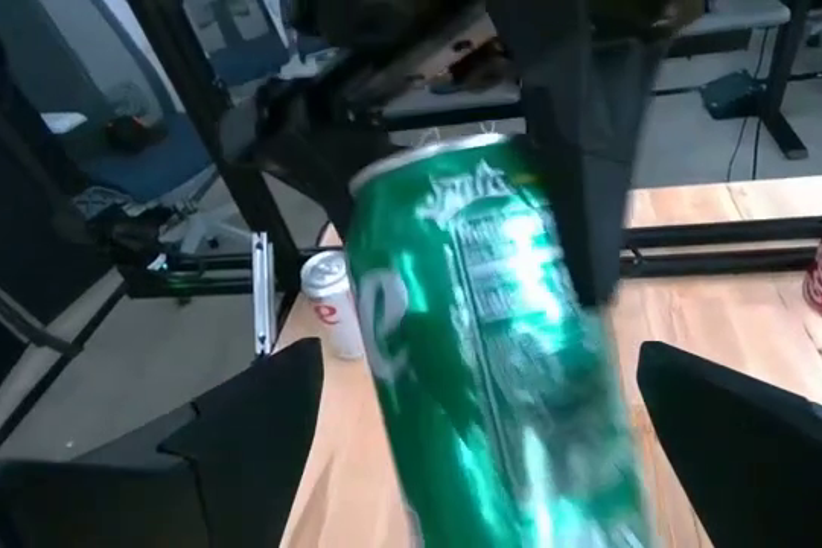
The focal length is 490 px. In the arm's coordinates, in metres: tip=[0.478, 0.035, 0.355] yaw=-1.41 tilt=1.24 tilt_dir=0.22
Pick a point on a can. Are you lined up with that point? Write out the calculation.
Can: at (484, 335)
Spot straight below the gripper: (494, 357)
Error right in the image ≈ -0.002 m
Error up in the image ≈ 0.004 m
Image right, in the arm's axes = (cos(yaw), sin(yaw)) = (cos(-1.41), sin(-1.41)) = (0.160, -0.987)
Image up, in the arm's axes = (-sin(yaw), cos(yaw)) = (0.987, 0.160)
Move = error right × image right + error up × image up = -0.002 × (0.160, -0.987) + 0.004 × (0.987, 0.160) = (0.004, 0.003) m
New position = tip + move = (0.478, 0.035) + (0.004, 0.003) = (0.482, 0.038) m
Distance to move = √(0.004² + 0.003²) = 0.005 m
Lined up (within 0.02 m)? 0.005 < 0.02, so yes
